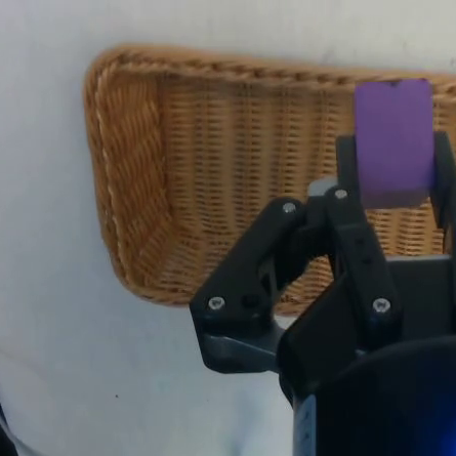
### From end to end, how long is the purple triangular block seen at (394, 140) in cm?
4.1 centimeters

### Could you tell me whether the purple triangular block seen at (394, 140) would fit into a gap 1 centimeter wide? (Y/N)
N

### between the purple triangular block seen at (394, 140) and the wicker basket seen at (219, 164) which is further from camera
the wicker basket

